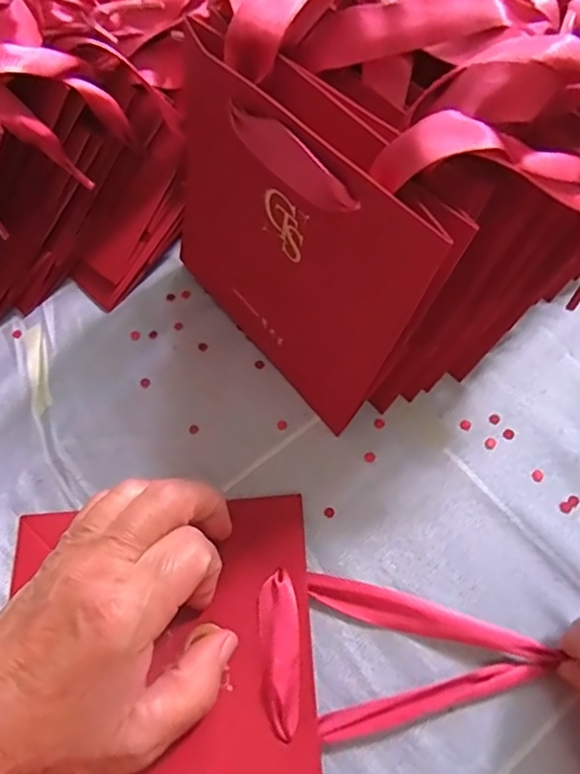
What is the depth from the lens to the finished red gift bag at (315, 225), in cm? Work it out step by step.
Edges: (186, 26), (447, 255)
True size across the view ≈ 15.5 cm
Apparent size = √((447 − 186)² + (255 − 26)²) = 347 px
Focal length ≈ 580 px
Depth = focal length × true size / apparent size = 580 × 15.5 / 347 = 25.9 cm
